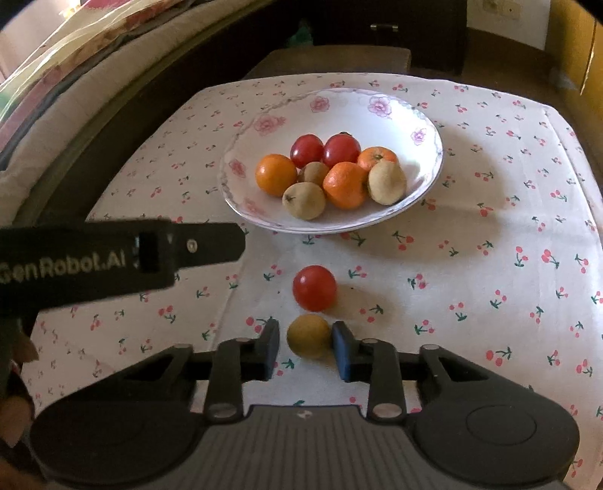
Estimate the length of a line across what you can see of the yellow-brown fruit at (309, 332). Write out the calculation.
Physical size ≈ 2.3 cm
Edges: (309, 314), (309, 357)
Apparent size = 357 - 314 = 43 px
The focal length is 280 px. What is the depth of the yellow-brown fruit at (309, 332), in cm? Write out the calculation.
Depth = focal length * physical size / apparent size = 280 * 2.3 / 43 = 15.0 cm
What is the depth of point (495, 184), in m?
0.197
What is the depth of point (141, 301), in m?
0.217
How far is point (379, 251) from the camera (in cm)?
19.4
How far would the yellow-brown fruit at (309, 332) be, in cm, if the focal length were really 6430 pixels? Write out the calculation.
Depth = focal length * physical size / apparent size = 6430 * 2.3 / 43 = 343.9 cm
